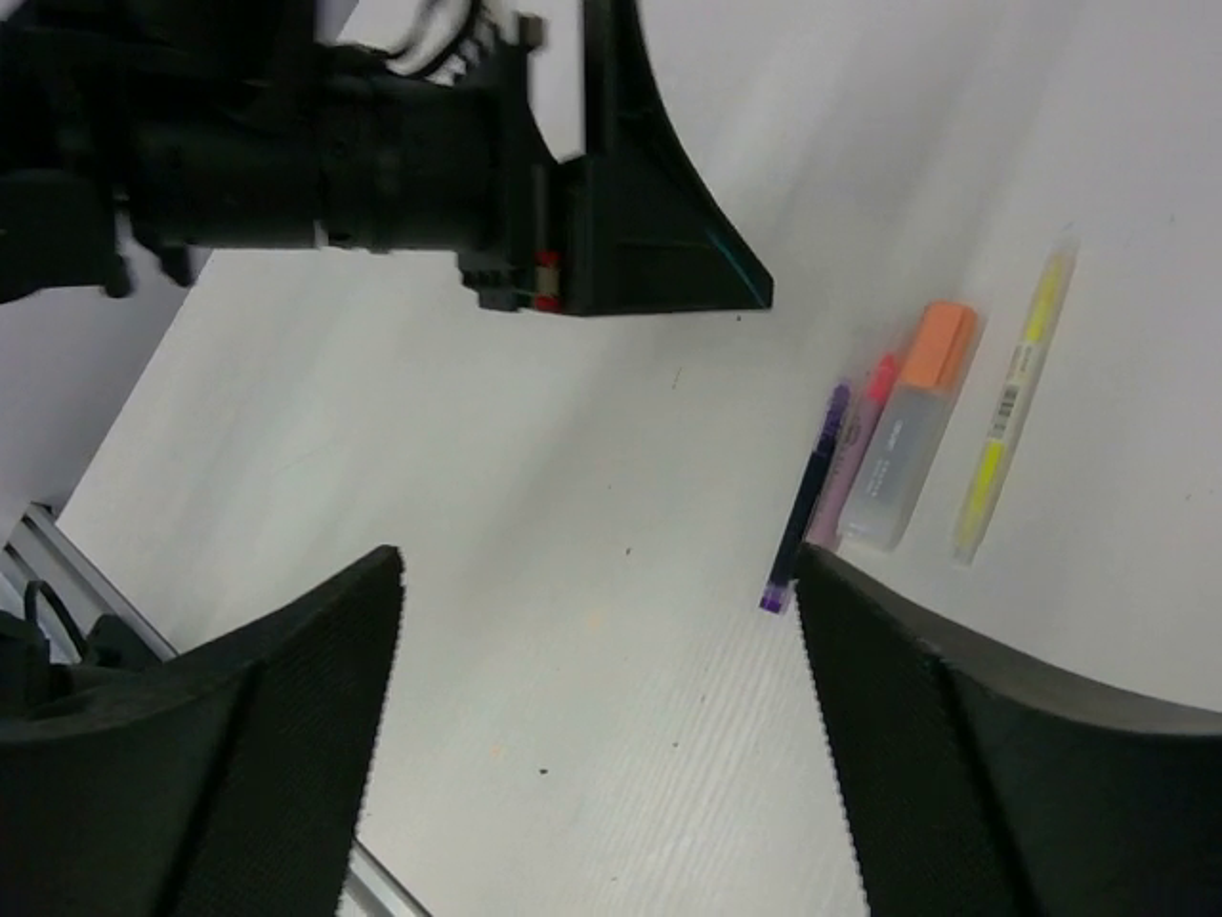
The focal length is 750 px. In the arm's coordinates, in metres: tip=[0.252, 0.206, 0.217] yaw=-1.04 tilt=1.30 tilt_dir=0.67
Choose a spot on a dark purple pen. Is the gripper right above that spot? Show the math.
Dark purple pen: pixel (774, 597)
Going straight down, the gripper lands at: (826, 676)
Gap right in the image ≈ -0.018 m
Gap up in the image ≈ 0.036 m
Image right, in the arm's axes = (cos(yaw), sin(yaw)) = (cos(-1.04), sin(-1.04)) = (0.506, -0.862)
Image up, in the arm's axes = (-sin(yaw), cos(yaw)) = (0.862, 0.506)
Move = gap right × image right + gap up × image up = -0.018 × (0.506, -0.862) + 0.036 × (0.862, 0.506) = (0.022, 0.034) m
Goal = tip + move = (0.252, 0.206) + (0.022, 0.034) = (0.274, 0.240) m
Length of the move = √(0.022² + 0.034²) = 0.040 m
Lined up (within 0.02 m)? 0.040 ≥ 0.02, so no
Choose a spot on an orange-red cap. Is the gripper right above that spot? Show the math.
Orange-red cap: pixel (948, 325)
Going straight down, the gripper lands at: (826, 676)
Gap right in the image ≈ 0.076 m
Gap up in the image ≈ 0.145 m
Image right, in the arm's axes = (cos(yaw), sin(yaw)) = (cos(-1.04), sin(-1.04)) = (0.506, -0.862)
Image up, in the arm's axes = (-sin(yaw), cos(yaw)) = (0.862, 0.506)
Move = gap right × image right + gap up × image up = 0.076 × (0.506, -0.862) + 0.145 × (0.862, 0.506) = (0.163, 0.008) m
Goal = tip + move = (0.252, 0.206) + (0.163, 0.008) = (0.415, 0.214) m
Length of the move = √(0.163² + 0.008²) = 0.163 m
Lined up (within 0.02 m)? 0.163 ≥ 0.02, so no
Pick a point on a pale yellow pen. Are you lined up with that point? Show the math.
Pale yellow pen: pixel (1051, 295)
Going straight down, the gripper lands at: (826, 676)
Gap right in the image ≈ 0.118 m
Gap up in the image ≈ 0.154 m
Image right, in the arm's axes = (cos(yaw), sin(yaw)) = (cos(-1.04), sin(-1.04)) = (0.506, -0.862)
Image up, in the arm's axes = (-sin(yaw), cos(yaw)) = (0.862, 0.506)
Move = gap right × image right + gap up × image up = 0.118 × (0.506, -0.862) + 0.154 × (0.862, 0.506) = (0.192, -0.024) m
Goal = tip + move = (0.252, 0.206) + (0.192, -0.024) = (0.444, 0.182) m
Length of the move = √(0.192² + (-0.024)²) = 0.193 m
Lined up (within 0.02 m)? 0.193 ≥ 0.02, so no
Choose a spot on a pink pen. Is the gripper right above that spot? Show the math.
Pink pen: pixel (837, 488)
Going straight down, the gripper lands at: (826, 676)
Gap right in the image ≈ 0.017 m
Gap up in the image ≈ 0.082 m
Image right, in the arm's axes = (cos(yaw), sin(yaw)) = (cos(-1.04), sin(-1.04)) = (0.506, -0.862)
Image up, in the arm's axes = (-sin(yaw), cos(yaw)) = (0.862, 0.506)
Move = gap right × image right + gap up × image up = 0.017 × (0.506, -0.862) + 0.082 × (0.862, 0.506) = (0.079, 0.027) m
Goal = tip + move = (0.252, 0.206) + (0.079, 0.027) = (0.331, 0.233) m
Length of the move = √(0.079² + 0.027²) = 0.083 m
Lined up (within 0.02 m)? 0.083 ≥ 0.02, so no
